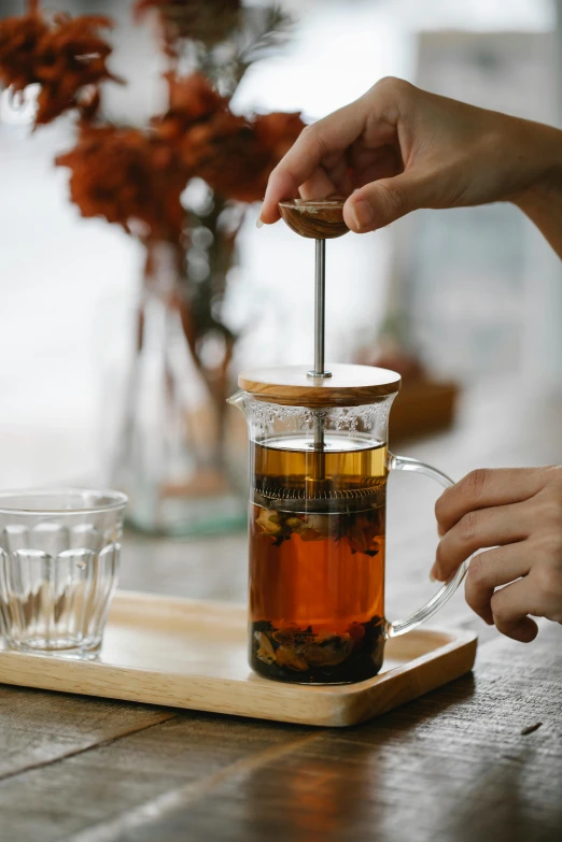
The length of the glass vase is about 25.6 cm.
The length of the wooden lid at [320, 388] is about 8.1 cm.
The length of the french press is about 24.3 cm.
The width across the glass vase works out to 10.2 cm.
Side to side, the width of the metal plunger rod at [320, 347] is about 0.5 cm.
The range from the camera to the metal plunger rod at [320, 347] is 94.5 cm.
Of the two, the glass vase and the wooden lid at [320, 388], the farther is the glass vase.
